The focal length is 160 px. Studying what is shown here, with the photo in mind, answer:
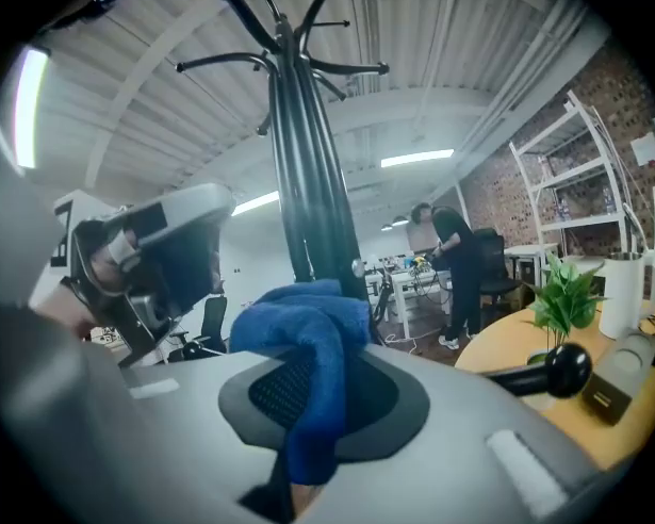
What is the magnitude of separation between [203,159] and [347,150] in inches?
92.80

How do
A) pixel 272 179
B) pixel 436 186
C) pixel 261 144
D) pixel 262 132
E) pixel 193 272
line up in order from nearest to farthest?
pixel 193 272 < pixel 262 132 < pixel 261 144 < pixel 272 179 < pixel 436 186

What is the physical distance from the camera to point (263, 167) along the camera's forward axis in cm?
243.5

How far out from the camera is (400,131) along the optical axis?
2037 millimetres

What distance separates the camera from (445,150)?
1753 millimetres

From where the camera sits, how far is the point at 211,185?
0.10 meters

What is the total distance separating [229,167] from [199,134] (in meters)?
0.61

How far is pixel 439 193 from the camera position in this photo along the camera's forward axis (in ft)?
12.23

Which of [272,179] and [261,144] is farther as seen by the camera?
[272,179]

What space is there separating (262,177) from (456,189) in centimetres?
426.8

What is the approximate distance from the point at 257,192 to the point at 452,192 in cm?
464.0

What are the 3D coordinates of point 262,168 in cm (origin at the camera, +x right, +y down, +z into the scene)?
(-113.5, -162.1, 245.6)

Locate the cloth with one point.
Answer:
[304, 321]

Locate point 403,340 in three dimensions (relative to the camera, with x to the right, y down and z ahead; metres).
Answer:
(0.933, 0.973, 1.768)

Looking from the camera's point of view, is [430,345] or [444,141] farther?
[444,141]

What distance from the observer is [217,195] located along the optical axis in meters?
0.10

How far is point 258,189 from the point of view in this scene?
3.07m

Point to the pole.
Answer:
(299,182)

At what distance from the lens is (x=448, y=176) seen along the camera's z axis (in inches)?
119.98
